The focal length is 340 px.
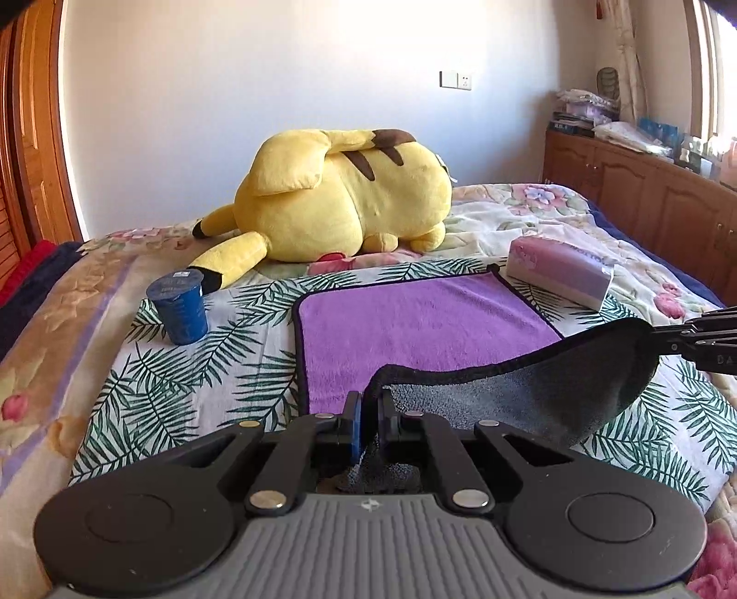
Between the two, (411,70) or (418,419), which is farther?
(411,70)

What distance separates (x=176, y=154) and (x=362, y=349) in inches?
57.63

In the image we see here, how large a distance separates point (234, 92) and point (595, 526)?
1.629 m

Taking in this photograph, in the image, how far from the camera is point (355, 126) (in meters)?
1.375

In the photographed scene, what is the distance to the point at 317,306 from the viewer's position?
400 millimetres

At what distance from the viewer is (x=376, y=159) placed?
54.4cm

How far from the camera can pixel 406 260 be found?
57.0 cm

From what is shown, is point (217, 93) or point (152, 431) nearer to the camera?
point (152, 431)

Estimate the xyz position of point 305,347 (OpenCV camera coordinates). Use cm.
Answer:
(-6.6, 2.7, 33.6)

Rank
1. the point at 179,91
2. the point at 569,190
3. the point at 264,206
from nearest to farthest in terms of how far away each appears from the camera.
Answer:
the point at 264,206 < the point at 569,190 < the point at 179,91

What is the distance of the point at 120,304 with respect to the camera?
0.422 metres

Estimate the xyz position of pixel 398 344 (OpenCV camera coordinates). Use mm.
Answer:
(26, 25, 339)

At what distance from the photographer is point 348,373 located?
30.4 cm

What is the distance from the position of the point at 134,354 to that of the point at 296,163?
0.349 meters

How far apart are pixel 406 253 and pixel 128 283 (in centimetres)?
49.5

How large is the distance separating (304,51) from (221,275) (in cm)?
128.5

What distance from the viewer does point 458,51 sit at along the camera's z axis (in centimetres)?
123.4

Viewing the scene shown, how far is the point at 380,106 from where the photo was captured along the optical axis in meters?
1.343

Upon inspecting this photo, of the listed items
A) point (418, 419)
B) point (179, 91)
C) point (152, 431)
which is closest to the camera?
point (418, 419)

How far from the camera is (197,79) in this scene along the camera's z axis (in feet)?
3.485

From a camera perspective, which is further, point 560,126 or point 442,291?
point 560,126

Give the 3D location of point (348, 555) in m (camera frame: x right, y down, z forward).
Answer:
(-0.004, 0.038, 0.046)

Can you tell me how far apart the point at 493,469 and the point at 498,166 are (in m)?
1.871
